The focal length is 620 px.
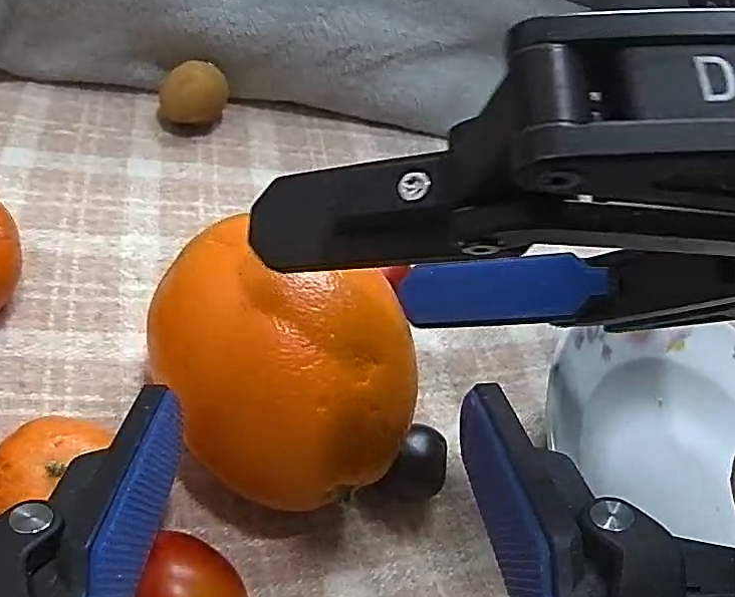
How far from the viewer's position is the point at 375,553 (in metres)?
0.164

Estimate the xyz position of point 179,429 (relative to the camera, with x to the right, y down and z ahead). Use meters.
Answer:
(-0.037, 0.027, 0.118)

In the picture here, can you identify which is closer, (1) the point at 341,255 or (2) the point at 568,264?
(1) the point at 341,255

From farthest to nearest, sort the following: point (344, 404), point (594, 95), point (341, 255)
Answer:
1. point (344, 404)
2. point (341, 255)
3. point (594, 95)

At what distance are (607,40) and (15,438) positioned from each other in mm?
133

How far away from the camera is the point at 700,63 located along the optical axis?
0.063 m

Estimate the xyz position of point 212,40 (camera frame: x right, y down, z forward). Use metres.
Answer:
(-0.062, -0.103, 0.228)

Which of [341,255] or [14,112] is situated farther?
[14,112]

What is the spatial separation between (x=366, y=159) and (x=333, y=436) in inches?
6.79

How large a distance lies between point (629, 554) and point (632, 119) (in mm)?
54

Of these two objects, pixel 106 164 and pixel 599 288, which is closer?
pixel 599 288

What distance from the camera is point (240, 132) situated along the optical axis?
0.820 ft

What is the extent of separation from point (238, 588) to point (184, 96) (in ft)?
0.585

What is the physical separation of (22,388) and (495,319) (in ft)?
0.431

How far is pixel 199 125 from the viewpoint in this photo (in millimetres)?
242

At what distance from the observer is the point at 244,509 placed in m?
0.158

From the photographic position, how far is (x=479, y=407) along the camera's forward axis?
110 mm

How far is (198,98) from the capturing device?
0.739 ft

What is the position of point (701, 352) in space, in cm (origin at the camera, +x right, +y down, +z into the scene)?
(14.8, 2.7, 24.6)

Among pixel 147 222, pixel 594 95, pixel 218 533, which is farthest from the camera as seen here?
pixel 147 222

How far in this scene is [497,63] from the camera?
30.9 centimetres

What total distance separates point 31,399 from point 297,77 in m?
0.174

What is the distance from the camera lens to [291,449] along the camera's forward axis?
0.126 meters
